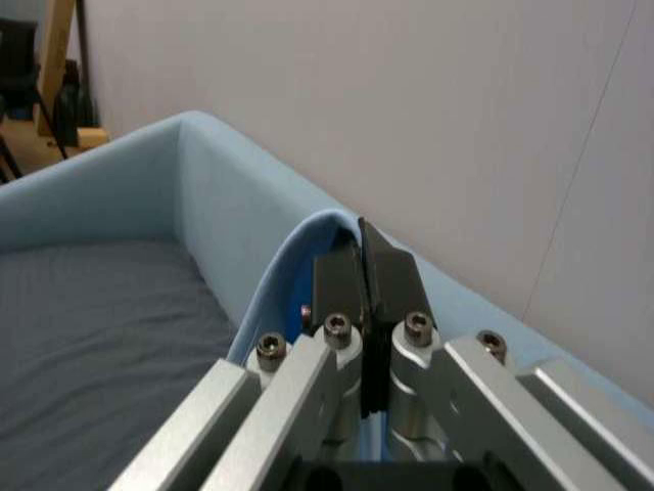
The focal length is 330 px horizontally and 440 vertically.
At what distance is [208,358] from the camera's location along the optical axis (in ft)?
2.736

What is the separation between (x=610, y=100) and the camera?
0.424m

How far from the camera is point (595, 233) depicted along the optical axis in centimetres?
44.9

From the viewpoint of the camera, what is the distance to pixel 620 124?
419 mm

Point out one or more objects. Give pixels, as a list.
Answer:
- shirt (268,298)
